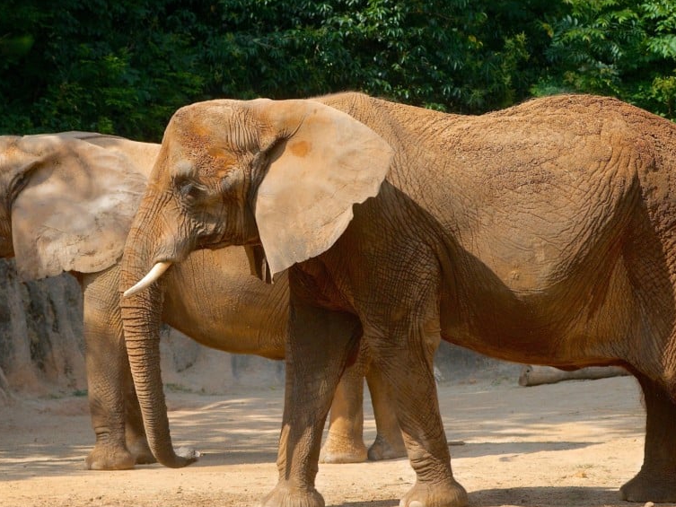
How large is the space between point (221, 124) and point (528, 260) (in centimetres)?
168

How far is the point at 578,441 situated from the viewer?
20.3 meters

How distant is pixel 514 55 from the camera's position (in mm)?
44306

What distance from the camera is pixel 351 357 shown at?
1440 centimetres

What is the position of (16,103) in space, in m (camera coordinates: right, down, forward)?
(-4.35, -2.03, 36.20)

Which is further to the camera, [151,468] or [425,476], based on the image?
[151,468]

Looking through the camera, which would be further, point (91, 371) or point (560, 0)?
point (560, 0)

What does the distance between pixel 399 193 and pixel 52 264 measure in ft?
20.0

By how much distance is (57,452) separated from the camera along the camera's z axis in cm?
2075

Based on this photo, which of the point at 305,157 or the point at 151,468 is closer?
the point at 305,157

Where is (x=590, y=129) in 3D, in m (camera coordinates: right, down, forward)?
(1.28, -0.63, 13.63)

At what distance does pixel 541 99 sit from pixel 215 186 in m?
2.04

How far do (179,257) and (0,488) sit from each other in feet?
12.9

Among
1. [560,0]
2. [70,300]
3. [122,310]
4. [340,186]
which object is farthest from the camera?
[560,0]

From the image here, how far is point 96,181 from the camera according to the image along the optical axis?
19.4 meters

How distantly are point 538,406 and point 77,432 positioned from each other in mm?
4835

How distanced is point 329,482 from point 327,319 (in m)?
2.76

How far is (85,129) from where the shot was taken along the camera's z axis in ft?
120

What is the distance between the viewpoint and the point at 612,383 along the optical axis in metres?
28.4

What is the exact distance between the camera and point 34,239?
1915 centimetres

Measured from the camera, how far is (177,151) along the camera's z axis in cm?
1342

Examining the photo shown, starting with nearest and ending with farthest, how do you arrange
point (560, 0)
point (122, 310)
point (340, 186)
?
1. point (340, 186)
2. point (122, 310)
3. point (560, 0)

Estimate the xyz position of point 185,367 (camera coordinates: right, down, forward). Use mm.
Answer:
(-1797, 1342, 31488)
